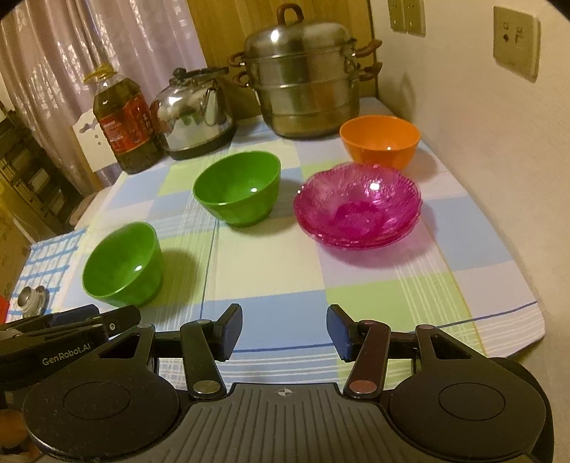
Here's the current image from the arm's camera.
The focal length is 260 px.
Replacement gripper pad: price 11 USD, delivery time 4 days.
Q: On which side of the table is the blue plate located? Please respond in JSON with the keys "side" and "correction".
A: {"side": "right", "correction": "The plate is magenta, not blue."}
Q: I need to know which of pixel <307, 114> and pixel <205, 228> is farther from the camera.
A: Pixel <307, 114>
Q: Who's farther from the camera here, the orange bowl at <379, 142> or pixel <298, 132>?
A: Pixel <298, 132>
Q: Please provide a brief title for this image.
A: Robot Gripper Facing Colorful Tableware
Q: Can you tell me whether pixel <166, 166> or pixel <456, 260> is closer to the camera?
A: Pixel <456, 260>
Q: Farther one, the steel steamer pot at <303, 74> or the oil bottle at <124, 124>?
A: The oil bottle
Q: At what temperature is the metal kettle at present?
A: Cannot be determined from the photo.
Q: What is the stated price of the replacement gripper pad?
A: 11 USD
